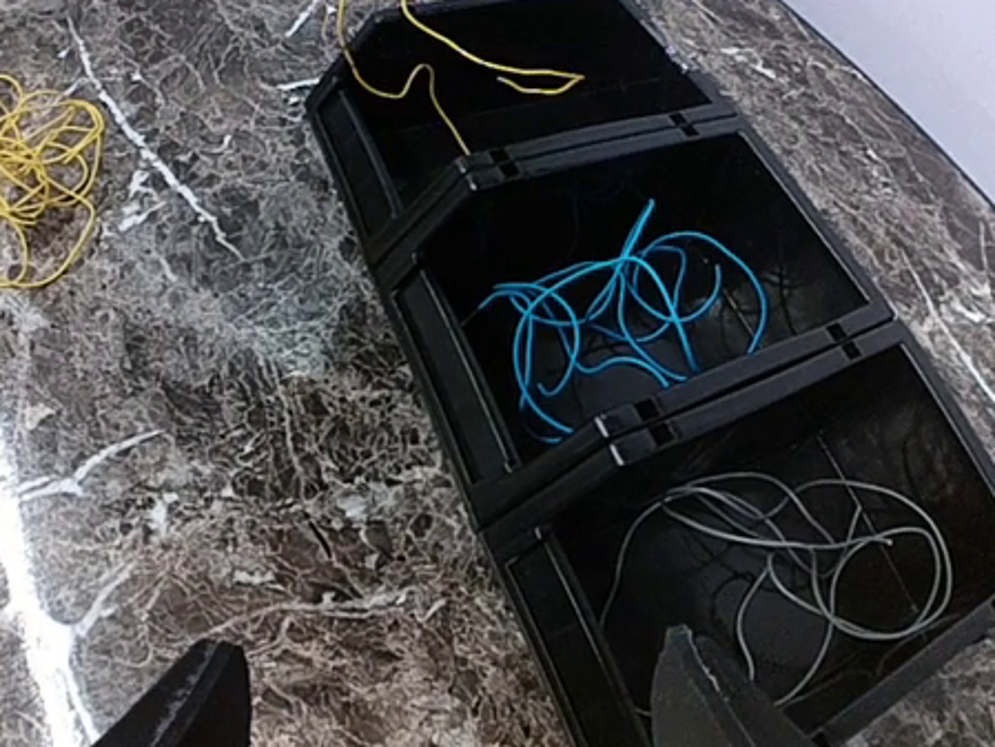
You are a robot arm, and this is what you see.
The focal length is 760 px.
Along the line the hand is pointing, how far ahead of the fingertips does the black tray at (521, 216) lie? Use millimeters. Answer: 236
gripper has to go right for the black tray at (521, 216)? Return a boolean. Answer: true
